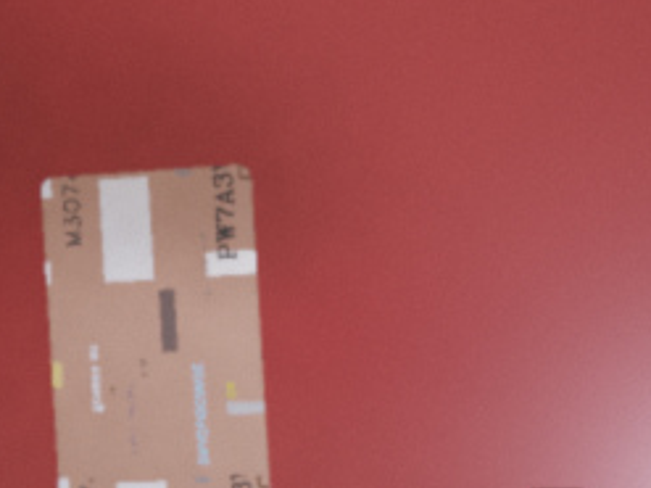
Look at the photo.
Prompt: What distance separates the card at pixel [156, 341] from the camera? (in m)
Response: 0.244 metres

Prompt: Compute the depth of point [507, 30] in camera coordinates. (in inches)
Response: 9.3 inches

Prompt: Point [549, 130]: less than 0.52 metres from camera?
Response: yep

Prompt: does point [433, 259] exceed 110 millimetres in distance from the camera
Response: yep

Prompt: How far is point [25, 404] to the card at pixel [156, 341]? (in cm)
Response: 3.9 centimetres

